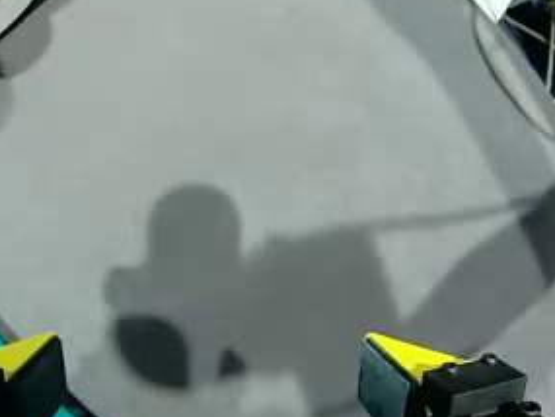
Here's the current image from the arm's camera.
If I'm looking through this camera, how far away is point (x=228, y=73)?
33.6 cm
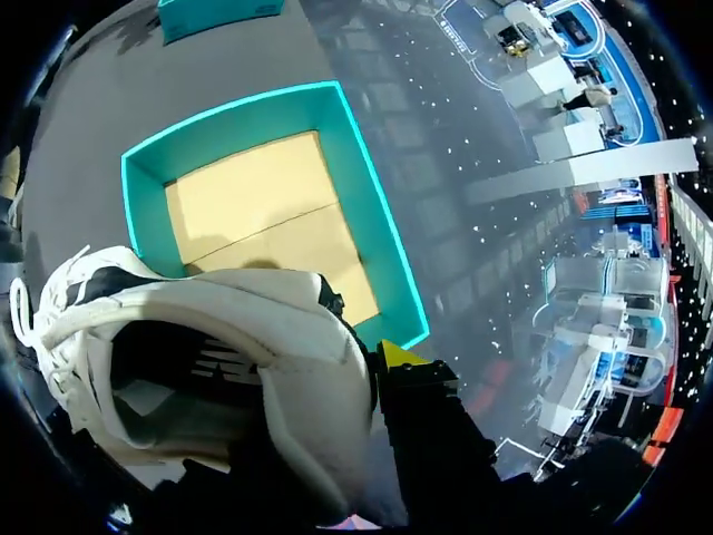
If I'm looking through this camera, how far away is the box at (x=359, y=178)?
29.9 cm
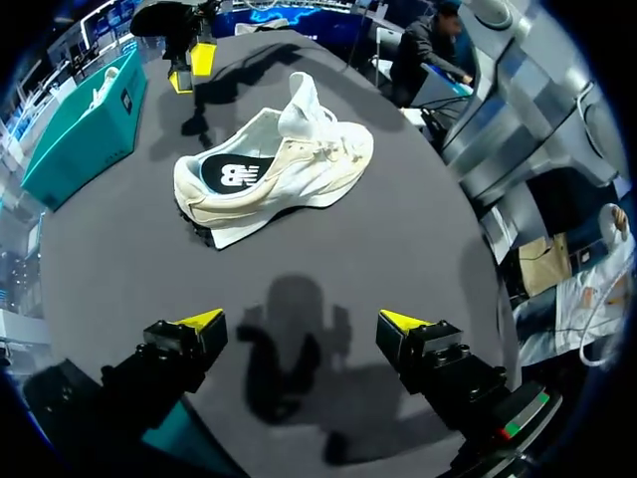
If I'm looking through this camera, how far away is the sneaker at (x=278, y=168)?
19.5 cm
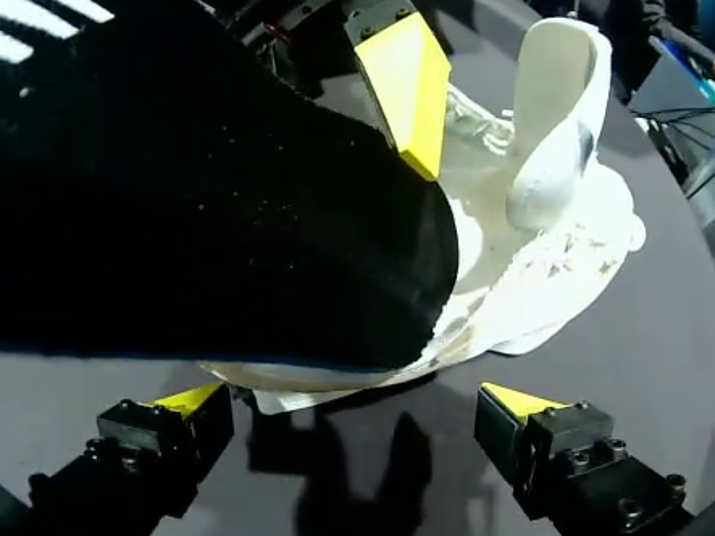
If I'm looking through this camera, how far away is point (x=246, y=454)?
16.6 cm
